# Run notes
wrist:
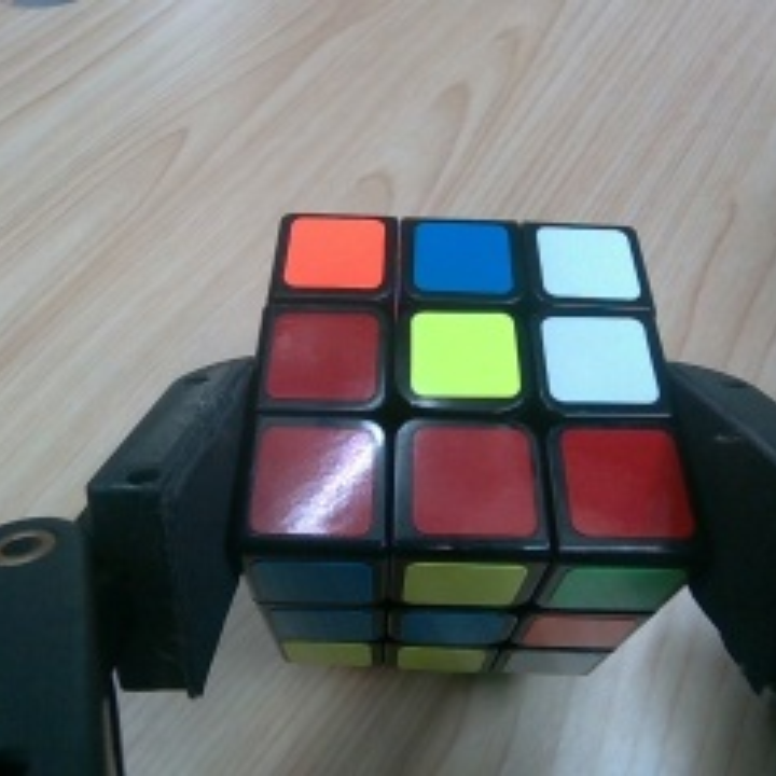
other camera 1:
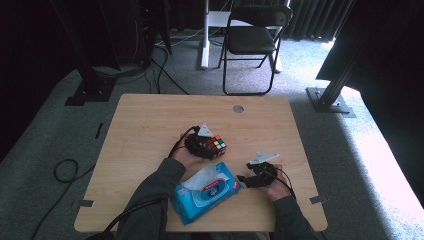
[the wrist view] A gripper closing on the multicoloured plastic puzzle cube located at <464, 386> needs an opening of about 53 millimeters.
